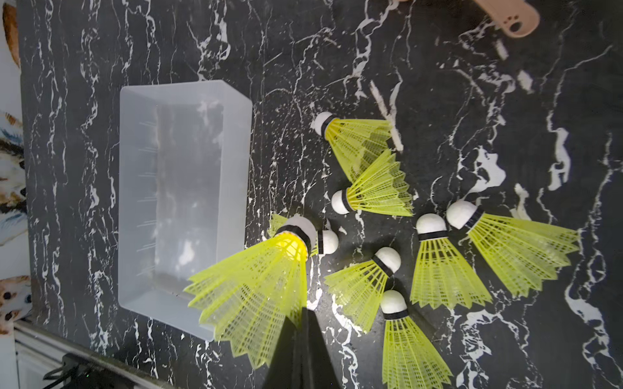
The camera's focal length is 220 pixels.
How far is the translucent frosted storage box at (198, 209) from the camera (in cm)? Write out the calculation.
True size ≈ 18.3 cm
Endpoints: (119, 209), (245, 210)
Apparent size = sqrt((245 - 119)^2 + (210 - 209)^2) = 126 px
Distance from the camera = focal length * true size / apparent size = 220 * 18.3 / 126 = 32.0 cm
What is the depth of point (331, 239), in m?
0.25
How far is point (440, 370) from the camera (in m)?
0.21
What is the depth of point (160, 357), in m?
0.38
